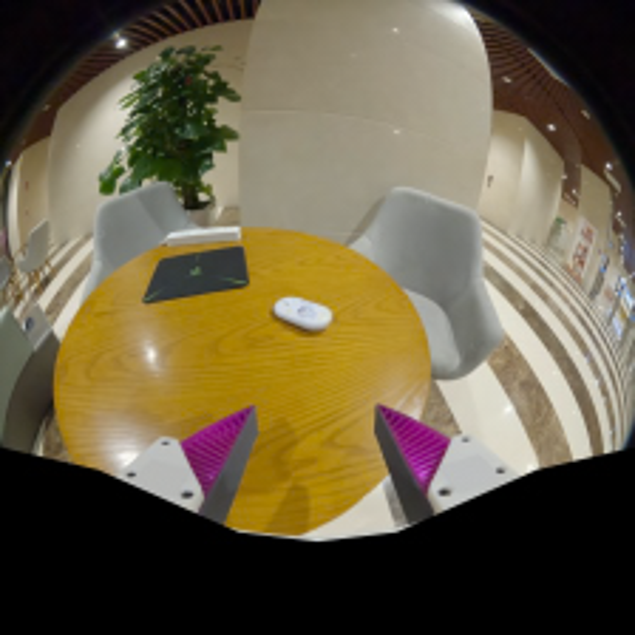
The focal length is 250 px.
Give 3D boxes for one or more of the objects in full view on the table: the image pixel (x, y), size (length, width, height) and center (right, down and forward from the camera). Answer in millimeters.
- white oval device: [310, 316]; [99, 53, 24]; [-25, -4, 429] mm

